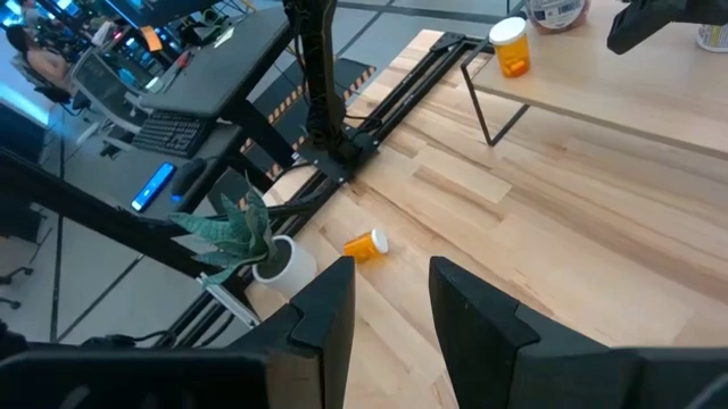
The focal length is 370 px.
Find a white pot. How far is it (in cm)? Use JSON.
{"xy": [297, 274], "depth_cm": 66.2}
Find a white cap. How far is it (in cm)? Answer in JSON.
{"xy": [506, 32], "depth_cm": 47.2}
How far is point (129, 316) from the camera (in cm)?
234.4
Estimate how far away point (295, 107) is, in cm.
255.6
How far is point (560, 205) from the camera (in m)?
0.540
